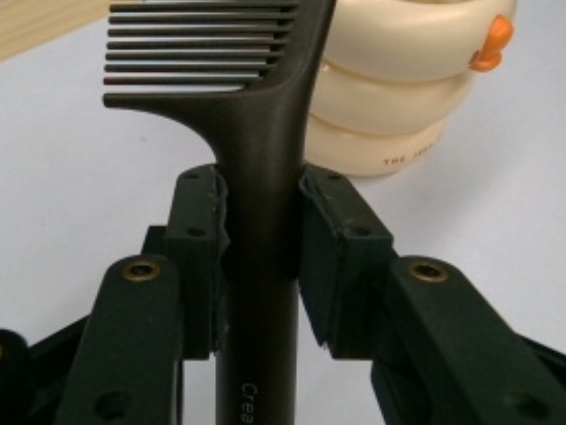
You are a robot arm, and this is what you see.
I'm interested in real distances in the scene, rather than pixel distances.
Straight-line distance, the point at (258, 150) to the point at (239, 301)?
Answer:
Just about 3.3 centimeters.
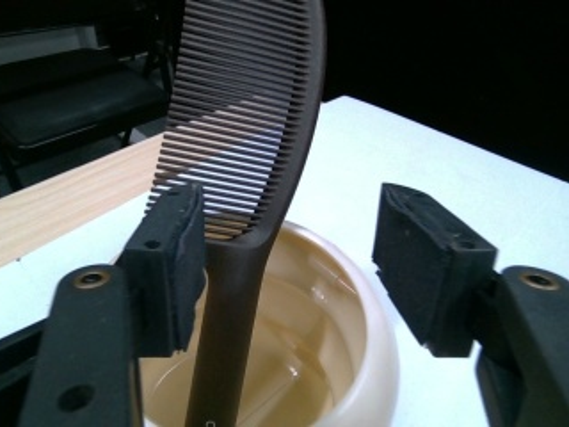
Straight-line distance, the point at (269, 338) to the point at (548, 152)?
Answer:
Just about 80.4 centimeters.
